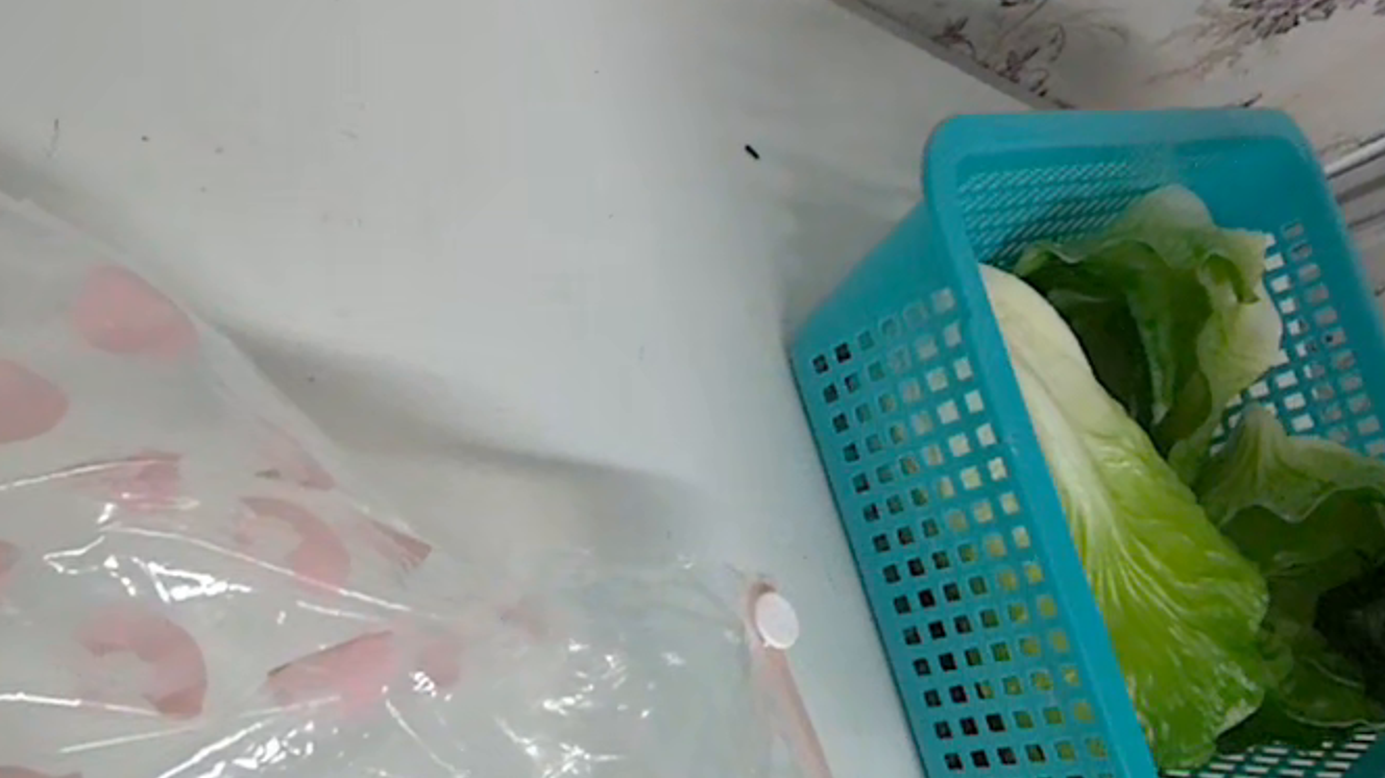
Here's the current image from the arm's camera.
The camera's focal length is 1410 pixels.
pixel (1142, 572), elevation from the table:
89 mm.
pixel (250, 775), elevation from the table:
86 mm.
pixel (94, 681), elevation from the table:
85 mm.
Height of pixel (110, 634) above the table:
86 mm.
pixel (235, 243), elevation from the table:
0 mm.
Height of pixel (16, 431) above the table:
80 mm.
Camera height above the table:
329 mm.
